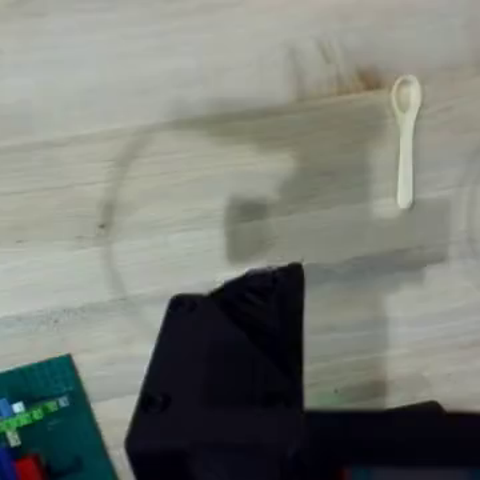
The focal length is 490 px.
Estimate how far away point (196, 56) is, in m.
0.380
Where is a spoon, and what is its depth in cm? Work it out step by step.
Position in the image: (406, 94)
Opposite edges: (406, 76), (406, 208)
Apparent span = 208 - 76 = 132 px
Real span ≈ 10.8 cm
Distance = focal length * real span / apparent span = 490 * 10.8 / 132 = 40.1 cm
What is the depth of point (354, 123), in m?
0.400
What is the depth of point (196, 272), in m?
0.414
